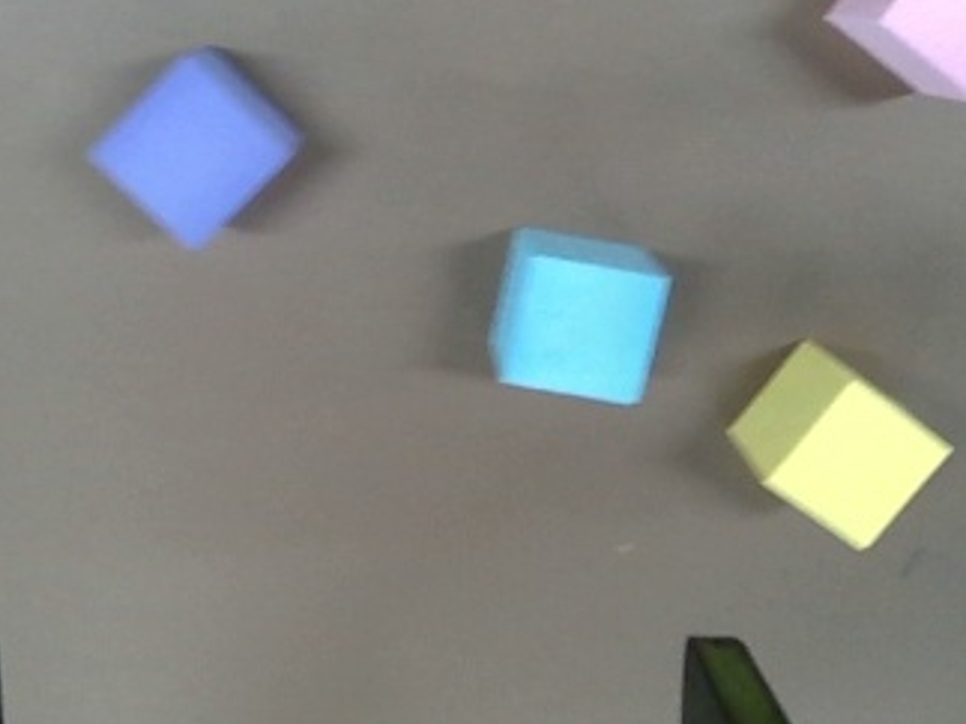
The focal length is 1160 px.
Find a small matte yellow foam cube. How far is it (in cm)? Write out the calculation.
Position in the image: (817, 432)
Endpoints: (764, 392), (905, 503)
Span in the image = √((905 - 764)² + (503 - 392)²) = 179 px
True span ≈ 8.0 cm
Distance from the camera = focal length · true span / span in the image = 1160 · 8.0 / 179 = 51.8 cm
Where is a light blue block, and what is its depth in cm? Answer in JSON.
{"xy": [578, 303], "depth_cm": 50.8}
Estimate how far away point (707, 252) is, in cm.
56.4
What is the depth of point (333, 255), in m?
0.562
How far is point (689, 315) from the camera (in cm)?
57.2
